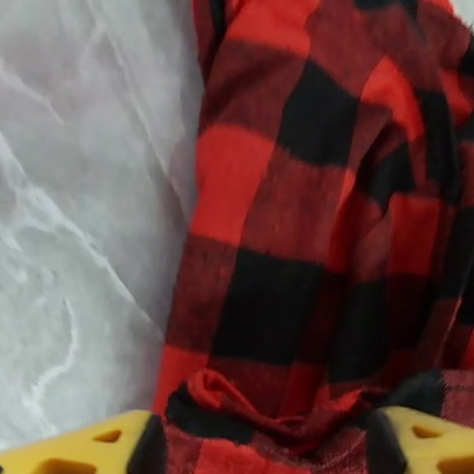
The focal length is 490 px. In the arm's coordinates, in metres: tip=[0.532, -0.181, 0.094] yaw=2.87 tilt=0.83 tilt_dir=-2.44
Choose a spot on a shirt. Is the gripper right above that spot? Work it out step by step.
Shirt: at (328, 176)
Going straight down, the gripper lands at: (162, 371)
Gap right in the image ≈ 0.060 m
Gap up in the image ≈ 0.069 m
Image right, in the arm's axes = (cos(yaw), sin(yaw)) = (cos(2.87), sin(2.87)) = (-0.963, 0.268)
Image up, in the arm's axes = (-sin(yaw), cos(yaw)) = (-0.268, -0.963)
Move = gap right × image right + gap up × image up = 0.060 × (-0.963, 0.268) + 0.069 × (-0.268, -0.963) = (-0.076, -0.050) m
New position = tip + move = (0.532, -0.181) + (-0.076, -0.050) = (0.456, -0.231) m
Length of the move = √((-0.076)² + (-0.050)²) = 0.091 m
Lined up (within 0.02 m)? 0.091 ≥ 0.02, so no
